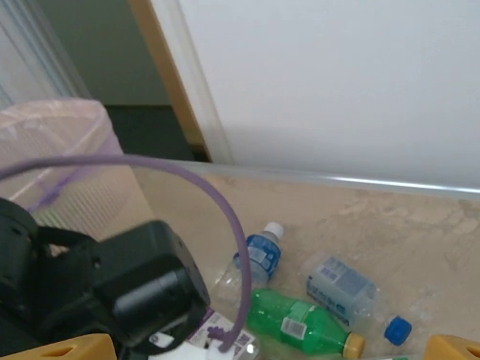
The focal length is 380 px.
If the camera rolled a full turn around its lens axis, which side of the image would the loose blue cap at 397,330 be on, left or right?
A) right B) left
Answer:
A) right
Counting pixel columns from the left edge, does the loose blue cap at 397,330 come before the middle column?
A) yes B) no
Answer:
B) no
If you stood in front of the camera, facing it, which way, left or right, would you turn your head to look straight at the squashed bottle at 343,287?
A) right B) left
Answer:
B) left
Moving sideways at a steady speed, the squashed bottle at 343,287 would exit the picture slowest by heading which way, right or left?
A) right B) left
Answer:
B) left
